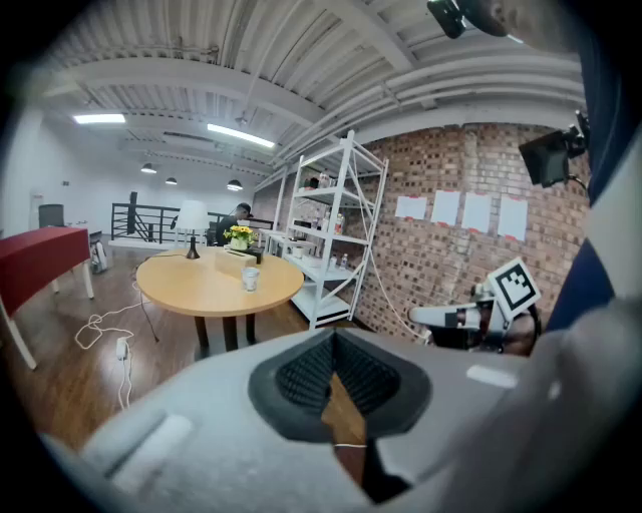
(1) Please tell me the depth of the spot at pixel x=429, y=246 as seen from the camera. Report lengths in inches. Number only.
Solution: 43.4
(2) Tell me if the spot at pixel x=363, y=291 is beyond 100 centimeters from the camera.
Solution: Yes
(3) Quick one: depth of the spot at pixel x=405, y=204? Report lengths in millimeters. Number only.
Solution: 1281
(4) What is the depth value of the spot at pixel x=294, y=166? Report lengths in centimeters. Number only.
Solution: 319.4
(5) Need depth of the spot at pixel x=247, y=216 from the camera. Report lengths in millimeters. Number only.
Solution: 1866
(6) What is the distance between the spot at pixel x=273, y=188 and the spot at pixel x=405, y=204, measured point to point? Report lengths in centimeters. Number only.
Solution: 405.6
